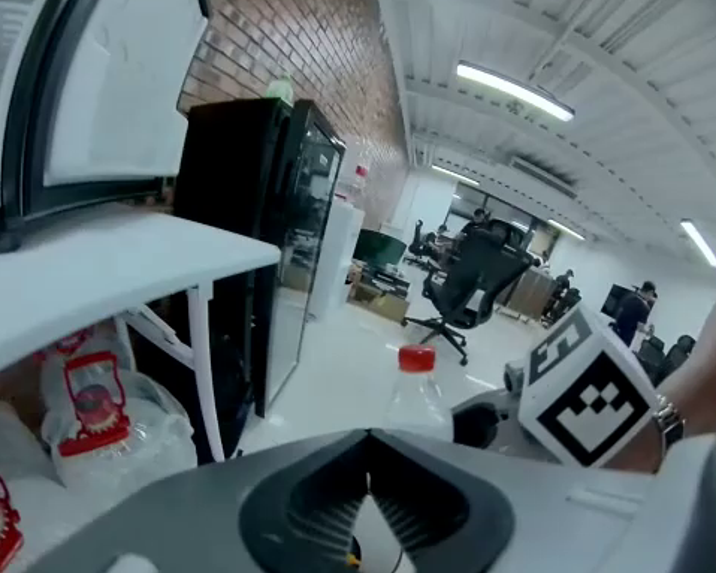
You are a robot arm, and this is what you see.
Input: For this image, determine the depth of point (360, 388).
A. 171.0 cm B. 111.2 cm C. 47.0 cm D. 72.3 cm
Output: B
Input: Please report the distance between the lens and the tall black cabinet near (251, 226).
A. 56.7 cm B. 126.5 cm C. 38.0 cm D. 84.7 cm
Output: A
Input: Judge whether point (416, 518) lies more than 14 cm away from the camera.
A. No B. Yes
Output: A
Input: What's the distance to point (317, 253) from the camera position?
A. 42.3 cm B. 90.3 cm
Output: B
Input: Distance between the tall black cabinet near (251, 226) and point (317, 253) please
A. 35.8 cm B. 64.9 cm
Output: A
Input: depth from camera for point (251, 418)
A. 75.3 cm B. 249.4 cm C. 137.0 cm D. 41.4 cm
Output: A
